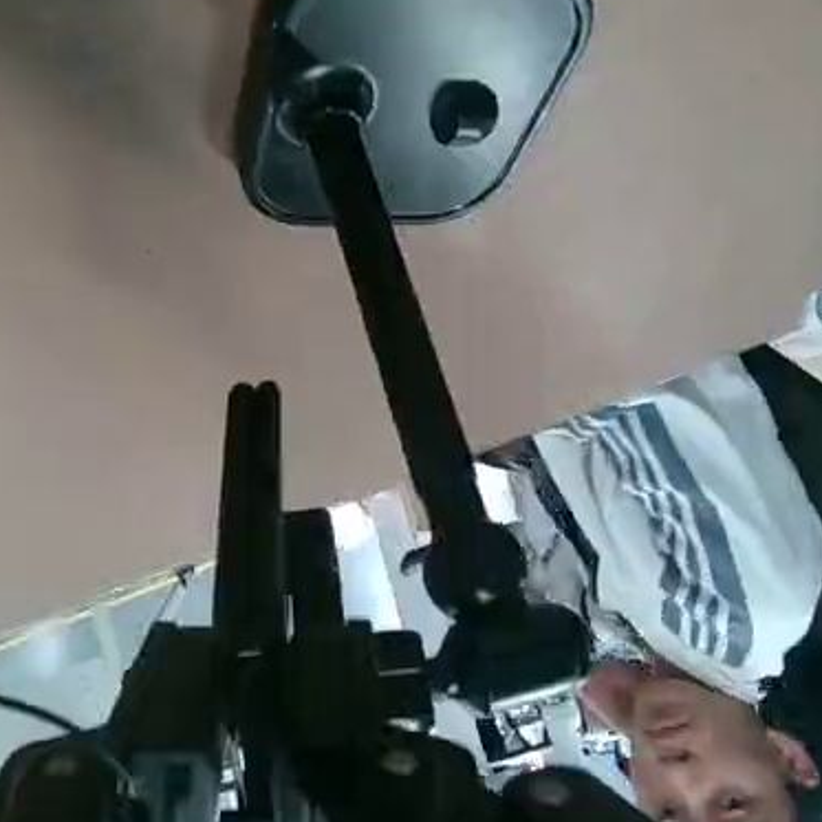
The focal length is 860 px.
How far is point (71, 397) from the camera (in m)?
0.48
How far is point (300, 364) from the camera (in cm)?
50.2
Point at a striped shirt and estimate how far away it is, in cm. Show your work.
Pixel: (677, 481)
Edges: (595, 586), (808, 502)
Size in pixels = √((808 − 595)² + (586 − 502)²) = 229 px
Actual size ≈ 22.3 cm
Distance = focal length × actual size / size in pixels = 860 × 22.3 / 229 = 83.7 cm
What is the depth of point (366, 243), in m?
0.28
